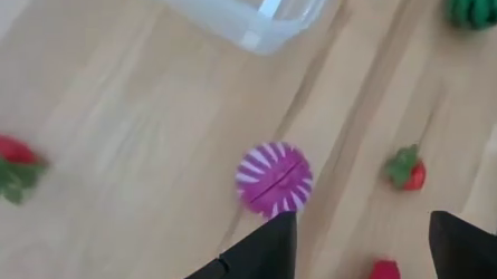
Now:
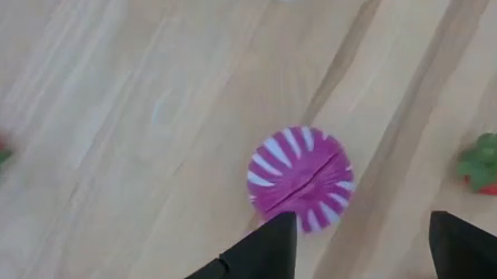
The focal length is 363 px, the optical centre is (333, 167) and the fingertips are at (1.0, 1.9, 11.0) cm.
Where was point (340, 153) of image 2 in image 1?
[303, 159]
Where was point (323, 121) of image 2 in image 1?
[290, 138]
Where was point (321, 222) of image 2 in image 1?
[291, 207]
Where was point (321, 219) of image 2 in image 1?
[291, 204]
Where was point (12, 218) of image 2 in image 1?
[45, 216]
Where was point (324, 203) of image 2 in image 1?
[294, 193]
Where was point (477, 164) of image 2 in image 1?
[398, 169]
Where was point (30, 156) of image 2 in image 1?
[63, 168]
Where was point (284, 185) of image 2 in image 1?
[265, 181]
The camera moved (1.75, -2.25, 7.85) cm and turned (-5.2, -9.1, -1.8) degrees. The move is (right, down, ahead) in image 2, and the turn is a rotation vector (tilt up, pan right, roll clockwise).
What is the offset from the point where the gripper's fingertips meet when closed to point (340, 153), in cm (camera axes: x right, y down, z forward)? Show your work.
Same point in image 1: (303, 159)
Lens distortion: small
Without the rotation = (303, 159) rotated by (5.2, 9.1, 1.8) degrees = (362, 126)
Shift in y = 126 - 153 = -27 px
Pixels from centre = 126 - 167 = -41 px
Depth = (focal length * move down - pixels from centre * move ahead) / shift = (363 * (-2.25) - (-41) * 7.85) / (-27) = (-816.75 - (-321.85)) / (-27) = -494.9 / (-27) = 18.3 cm
Right of the camera = (x - centre x) * depth / focal length = (340 - 333) * 18.3 / 363 = 0.4 cm
Down from the camera = (y - centre y) * depth / focal length = (153 - 167) * 18.3 / 363 = -0.7 cm
From the fingertips = (right, down, depth) - fingertips = (0.4, -0.7, 18.3) - (1.0, 1.9, 11.0) = (-0.6, -2.6, 7.3) cm
Between the fingers? no
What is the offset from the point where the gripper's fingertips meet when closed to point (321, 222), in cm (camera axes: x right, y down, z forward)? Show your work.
Same point in image 1: (291, 207)
Lens distortion: small
Without the rotation = (291, 207) rotated by (5.2, 9.1, 1.8) degrees = (348, 173)
Shift in y = 173 - 222 = -49 px
Pixels from centre = 173 - 167 = 6 px
Depth = (focal length * move down - pixels from centre * move ahead) / shift = (363 * (-2.25) - 6 * 7.85) / (-49) = (-816.75 - 47.1) / (-49) = -863.85 / (-49) = 17.6 cm
Right of the camera = (x - centre x) * depth / focal length = (321 - 333) * 17.6 / 363 = -0.6 cm
Down from the camera = (y - centre y) * depth / focal length = (222 - 167) * 17.6 / 363 = 2.7 cm
From the fingertips = (right, down, depth) - fingertips = (-0.6, 2.7, 17.6) - (1.0, 1.9, 11.0) = (-1.6, 0.8, 6.6) cm
Between the fingers? no
